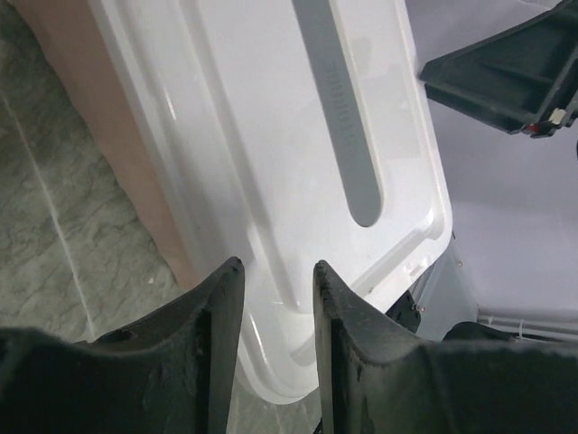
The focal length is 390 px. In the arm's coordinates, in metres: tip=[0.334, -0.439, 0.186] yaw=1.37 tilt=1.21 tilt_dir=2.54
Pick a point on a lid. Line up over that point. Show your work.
Lid: pixel (275, 90)
Going straight down, the gripper lands at: (103, 268)
Gap right in the image ≈ 0.012 m
Gap up in the image ≈ 0.082 m
Image right, in the arm's axes = (cos(yaw), sin(yaw)) = (cos(1.37), sin(1.37)) = (0.199, 0.980)
Image up, in the arm's axes = (-sin(yaw), cos(yaw)) = (-0.980, 0.199)
Move = gap right * image right + gap up * image up = 0.012 * (0.199, 0.980) + 0.082 * (-0.980, 0.199) = (-0.078, 0.028) m
Target = tip + move = (0.334, -0.439) + (-0.078, 0.028) = (0.256, -0.411) m
Length of the move = sqrt((-0.078)^2 + 0.028^2) = 0.083 m
Lined up before the move (within 0.02 m)? 0.083 >= 0.02, so no
